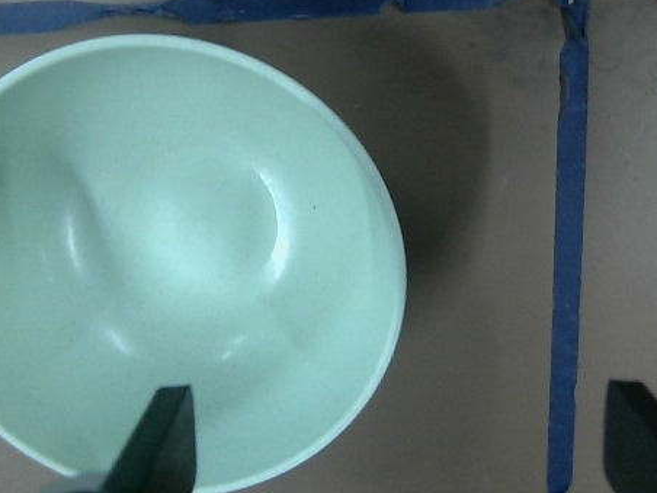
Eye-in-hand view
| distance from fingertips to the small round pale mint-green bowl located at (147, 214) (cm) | 11.3 |
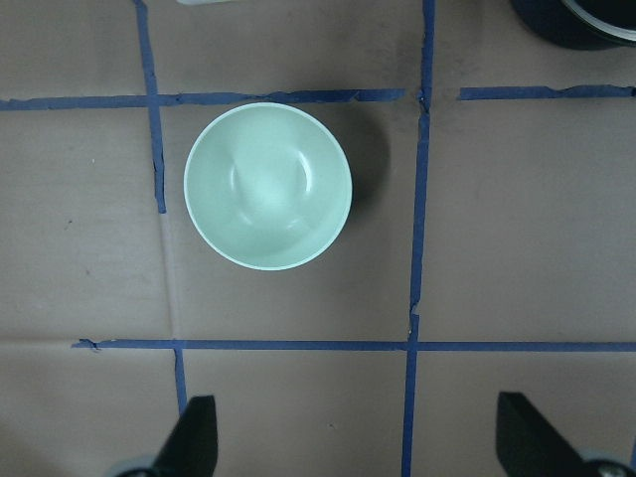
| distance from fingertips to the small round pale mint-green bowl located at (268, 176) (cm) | 28.3 |
